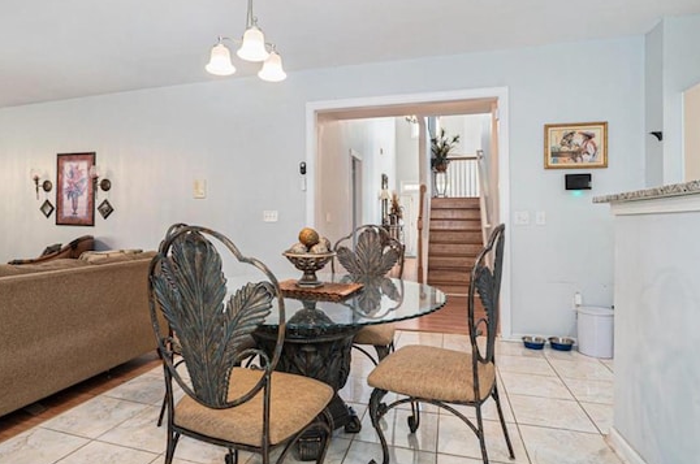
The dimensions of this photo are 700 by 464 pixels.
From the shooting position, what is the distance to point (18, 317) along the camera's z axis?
6.65ft

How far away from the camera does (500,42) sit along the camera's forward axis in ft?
11.3

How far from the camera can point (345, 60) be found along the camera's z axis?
12.3ft

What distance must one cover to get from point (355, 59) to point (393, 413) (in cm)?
298

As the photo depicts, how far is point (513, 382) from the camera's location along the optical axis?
2724 mm

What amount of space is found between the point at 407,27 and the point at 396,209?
7.03m

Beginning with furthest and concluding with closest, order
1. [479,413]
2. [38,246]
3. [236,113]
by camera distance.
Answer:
1. [38,246]
2. [236,113]
3. [479,413]

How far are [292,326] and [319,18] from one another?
2424 mm

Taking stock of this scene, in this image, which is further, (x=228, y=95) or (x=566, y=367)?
(x=228, y=95)

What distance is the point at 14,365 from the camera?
2.01m

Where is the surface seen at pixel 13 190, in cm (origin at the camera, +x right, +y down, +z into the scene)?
(-452, -56, 523)

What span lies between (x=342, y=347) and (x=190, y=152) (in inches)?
132

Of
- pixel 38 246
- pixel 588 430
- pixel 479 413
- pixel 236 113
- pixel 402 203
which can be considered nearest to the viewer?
pixel 479 413

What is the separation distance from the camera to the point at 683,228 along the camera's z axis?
145cm

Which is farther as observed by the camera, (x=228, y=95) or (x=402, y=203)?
(x=402, y=203)

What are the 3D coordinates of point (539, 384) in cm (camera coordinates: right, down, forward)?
(121, 97, 271)

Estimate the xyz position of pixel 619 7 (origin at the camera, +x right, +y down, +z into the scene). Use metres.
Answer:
(1.87, -1.57, 2.93)

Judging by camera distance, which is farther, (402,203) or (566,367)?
(402,203)

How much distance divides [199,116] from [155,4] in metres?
1.74

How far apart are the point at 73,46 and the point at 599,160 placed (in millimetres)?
4535

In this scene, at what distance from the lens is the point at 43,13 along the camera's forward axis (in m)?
2.78

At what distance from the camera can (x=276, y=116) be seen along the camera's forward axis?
413 cm

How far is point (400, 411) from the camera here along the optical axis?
2293 mm
